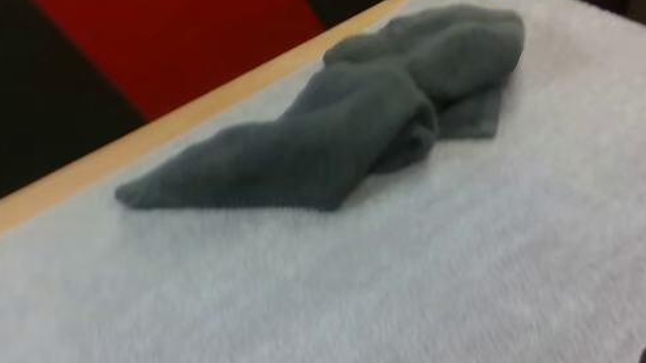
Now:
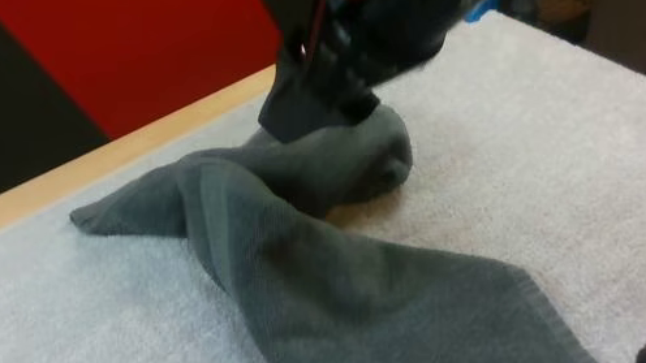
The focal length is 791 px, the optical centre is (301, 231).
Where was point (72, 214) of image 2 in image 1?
[115, 190]
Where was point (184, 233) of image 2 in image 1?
[221, 205]
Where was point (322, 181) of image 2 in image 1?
[351, 151]
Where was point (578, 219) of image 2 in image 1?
[605, 180]
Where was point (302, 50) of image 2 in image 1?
moved
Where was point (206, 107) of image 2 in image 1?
[241, 86]
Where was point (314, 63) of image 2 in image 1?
moved
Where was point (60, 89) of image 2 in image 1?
[102, 75]
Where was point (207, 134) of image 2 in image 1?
[242, 112]
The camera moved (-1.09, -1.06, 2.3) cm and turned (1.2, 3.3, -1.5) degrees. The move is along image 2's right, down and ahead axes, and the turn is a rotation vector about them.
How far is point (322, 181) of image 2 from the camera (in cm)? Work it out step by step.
Same point in image 1: (351, 151)
Lens distortion: small
With the camera's turn undone = (351, 151) rotated by (-1.2, -3.3, 1.5) degrees = (307, 169)
Parallax in x = 307 - 322 = -15 px
Pixels from centre = 307 - 301 = 6 px
Depth = (focal length × move right - pixels from centre × move ahead) / parallax = (791 × (-1.09) - 6 × 2.3) / (-15) = (-862.19 - 13.8) / (-15) = -875.99 / (-15) = 58.4 cm
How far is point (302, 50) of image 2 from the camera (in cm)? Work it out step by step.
Same point in image 1: it moved, so can't triangulate
Depth by eye ≈ 41.6 cm
